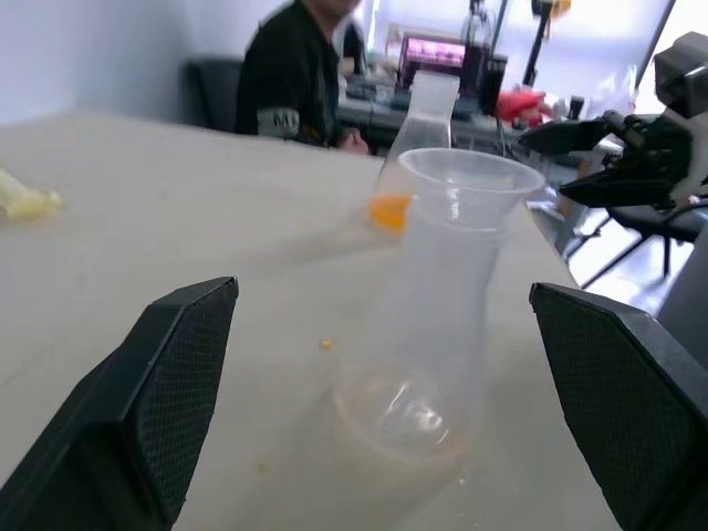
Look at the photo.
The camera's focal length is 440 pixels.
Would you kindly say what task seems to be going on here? Probably picking up or pouring from a flask.
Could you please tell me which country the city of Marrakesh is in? Marrakesh is in Morocco.
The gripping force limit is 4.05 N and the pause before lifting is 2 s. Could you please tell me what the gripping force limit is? 4.05 N
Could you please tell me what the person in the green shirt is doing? The shirt is actually black; they seem to be sitting.
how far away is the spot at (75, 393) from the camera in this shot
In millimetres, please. 60 millimetres
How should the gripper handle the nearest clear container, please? Please close the jaws gently around its body and keep it upright so that it doesn't tip or get squeezed.
